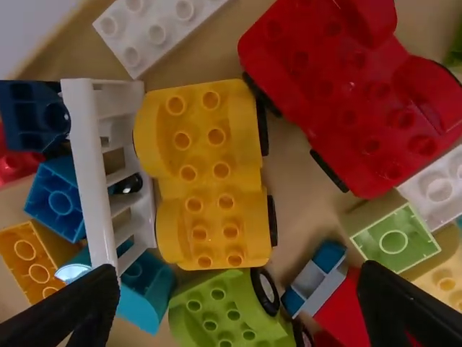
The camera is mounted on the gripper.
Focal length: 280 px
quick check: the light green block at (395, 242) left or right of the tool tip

right

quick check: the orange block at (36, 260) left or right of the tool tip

left

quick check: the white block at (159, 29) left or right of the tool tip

left

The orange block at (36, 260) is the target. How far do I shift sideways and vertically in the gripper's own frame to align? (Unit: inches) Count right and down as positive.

-4.7, 1.8

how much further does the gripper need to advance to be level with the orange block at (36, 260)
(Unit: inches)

2.2

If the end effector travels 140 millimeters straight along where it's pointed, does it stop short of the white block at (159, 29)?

no

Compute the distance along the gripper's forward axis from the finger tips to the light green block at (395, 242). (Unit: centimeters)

3.9

